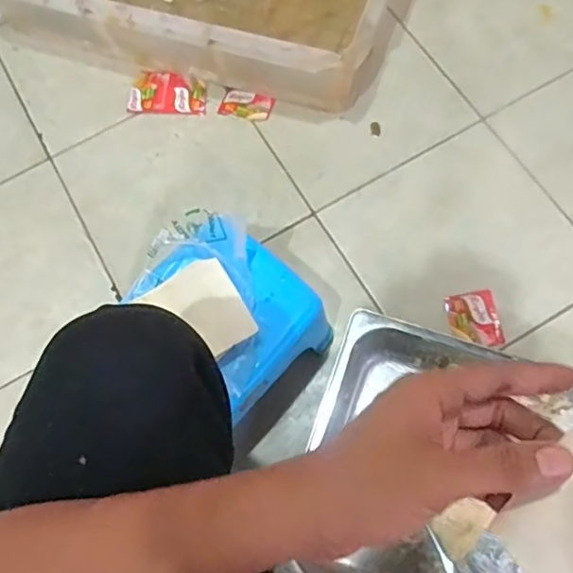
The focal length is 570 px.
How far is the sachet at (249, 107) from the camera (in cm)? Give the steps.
Edges: (221, 100), (272, 110)
Actual size ≈ 8.1 cm
Apparent size = √((272 - 221)² + (110 - 100)²) = 52 px
Depth = focal length · actual size / apparent size = 570 · 8.1 / 52 = 88.8 cm
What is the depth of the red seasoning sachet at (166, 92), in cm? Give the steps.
Edges: (130, 91), (206, 94)
Actual size ≈ 12.3 cm
Apparent size = √((206 - 130)² + (94 - 91)²) = 76 px
Depth = focal length · actual size / apparent size = 570 · 12.3 / 76 = 92.2 cm
